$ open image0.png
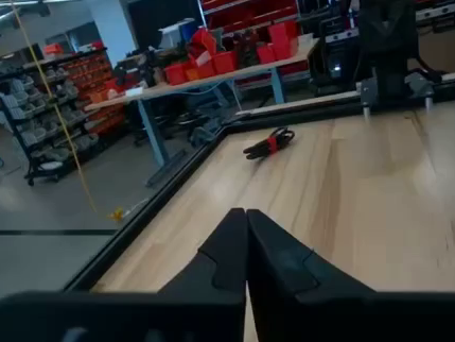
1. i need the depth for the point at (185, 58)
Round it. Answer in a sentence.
In camera coordinates, the point at (185, 58) has a depth of 2.7 meters.
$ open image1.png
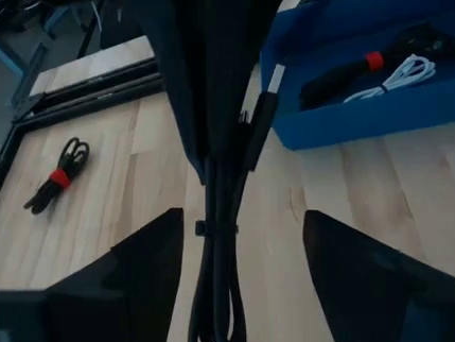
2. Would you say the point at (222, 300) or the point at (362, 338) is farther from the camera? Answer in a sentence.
Of the point at (222, 300) and the point at (362, 338), the camera is farther from the point at (222, 300).
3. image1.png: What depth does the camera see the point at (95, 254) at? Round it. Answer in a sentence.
The estimated depth of the point at (95, 254) from the camera is 0.4 meters.
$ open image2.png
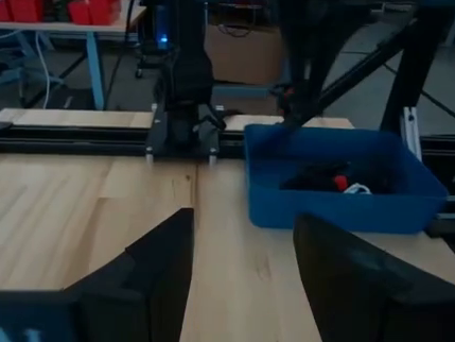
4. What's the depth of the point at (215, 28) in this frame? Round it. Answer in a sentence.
From where the picture was taken, the point at (215, 28) is about 2.0 meters away.
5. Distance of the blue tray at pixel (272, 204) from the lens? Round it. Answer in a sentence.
From the lens, the blue tray at pixel (272, 204) is about 0.4 meters away.
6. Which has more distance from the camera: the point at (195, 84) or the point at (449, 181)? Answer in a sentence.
From the camera's viewpoint, the farther of the point at (449, 181) and the point at (195, 84) is the point at (449, 181).
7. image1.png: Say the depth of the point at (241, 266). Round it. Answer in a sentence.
The point at (241, 266) is at a depth of 0.3 meters.
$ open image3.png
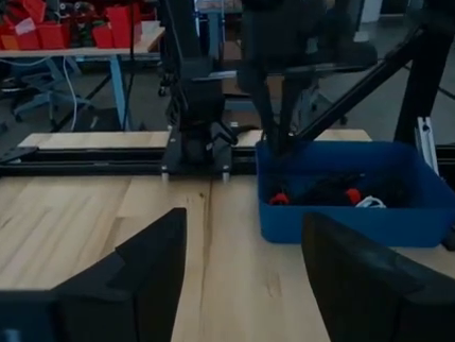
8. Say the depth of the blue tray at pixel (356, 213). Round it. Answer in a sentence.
The distance from the camera to the blue tray at pixel (356, 213) is 0.4 meters.
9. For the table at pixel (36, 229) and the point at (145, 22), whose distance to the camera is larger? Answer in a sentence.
Of the table at pixel (36, 229) and the point at (145, 22), the one sitting further away is the point at (145, 22).
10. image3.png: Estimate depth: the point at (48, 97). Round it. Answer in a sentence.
The point at (48, 97) appears at a camera distance of 3.1 meters.
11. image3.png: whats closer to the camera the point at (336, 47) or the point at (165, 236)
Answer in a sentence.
Looking at the point at (336, 47) and the point at (165, 236), the camera sits closer to the point at (165, 236).
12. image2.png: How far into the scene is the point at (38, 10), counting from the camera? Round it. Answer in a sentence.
The camera is separated from the point at (38, 10) by 1.8 meters.
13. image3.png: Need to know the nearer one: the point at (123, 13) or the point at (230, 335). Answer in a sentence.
Comparing the point at (123, 13) with the point at (230, 335), the nearer to the camera is the point at (230, 335).
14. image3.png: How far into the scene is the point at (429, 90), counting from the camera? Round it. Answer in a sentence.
The range from the camera to the point at (429, 90) is 0.5 meters.
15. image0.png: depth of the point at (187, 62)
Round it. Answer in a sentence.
From where the picture was taken, the point at (187, 62) is about 2.4 meters away.
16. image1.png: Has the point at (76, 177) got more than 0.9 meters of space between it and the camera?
No
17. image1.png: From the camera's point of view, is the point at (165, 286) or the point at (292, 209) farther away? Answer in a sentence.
Depth comparison of the point at (292, 209) and the point at (165, 286): the farther is the point at (292, 209).
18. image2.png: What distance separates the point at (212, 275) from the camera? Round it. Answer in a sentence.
From where the picture was taken, the point at (212, 275) is about 0.4 meters away.
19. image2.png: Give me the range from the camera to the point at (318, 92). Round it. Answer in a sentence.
From the lens, the point at (318, 92) is about 0.3 meters away.
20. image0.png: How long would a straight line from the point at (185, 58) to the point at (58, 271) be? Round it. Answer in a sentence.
Going straight from the point at (185, 58) to the point at (58, 271) covers 1.8 meters.
